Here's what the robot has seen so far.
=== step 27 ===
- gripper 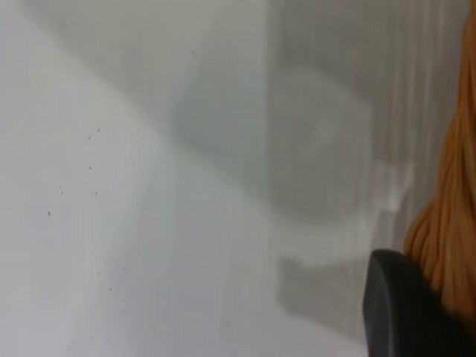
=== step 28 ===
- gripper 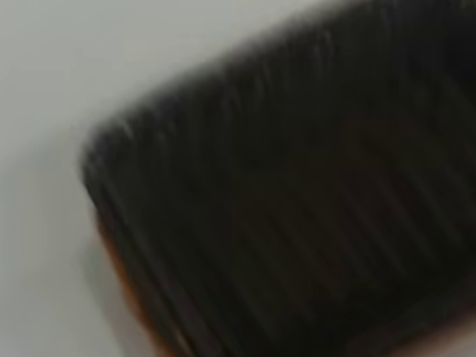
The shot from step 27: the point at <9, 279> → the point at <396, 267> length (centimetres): 21.6
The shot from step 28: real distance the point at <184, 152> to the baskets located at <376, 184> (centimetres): 12.2
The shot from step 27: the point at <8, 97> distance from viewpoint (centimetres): 23.5
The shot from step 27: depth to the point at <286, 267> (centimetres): 18.6
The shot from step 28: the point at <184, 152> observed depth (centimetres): 62.7
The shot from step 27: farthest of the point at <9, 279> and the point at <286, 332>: point at <9, 279>
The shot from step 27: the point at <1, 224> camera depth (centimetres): 25.0
